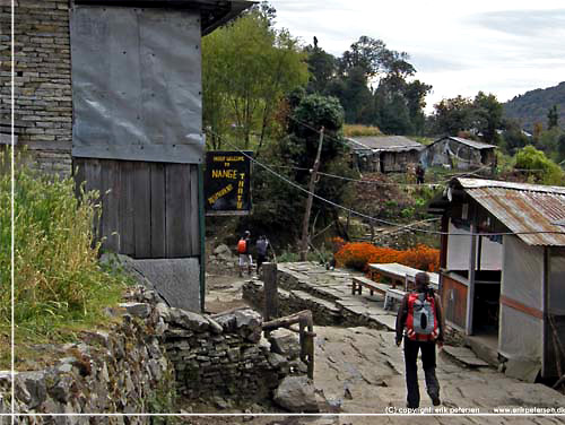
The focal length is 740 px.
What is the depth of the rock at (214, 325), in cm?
893.0
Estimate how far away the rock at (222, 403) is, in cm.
883.6
